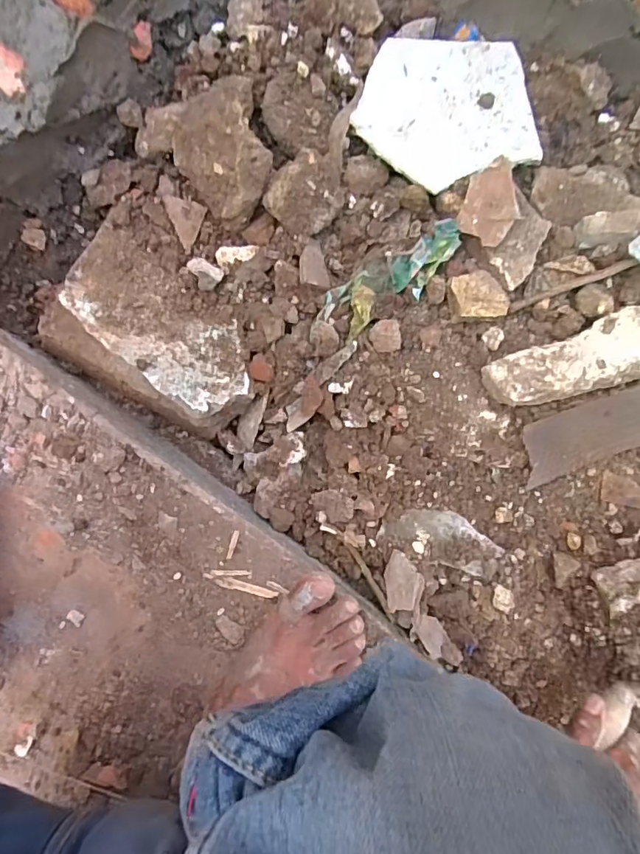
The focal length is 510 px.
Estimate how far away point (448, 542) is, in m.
0.51
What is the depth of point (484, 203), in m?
0.48
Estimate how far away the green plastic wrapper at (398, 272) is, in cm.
48.2
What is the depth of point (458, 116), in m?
0.48
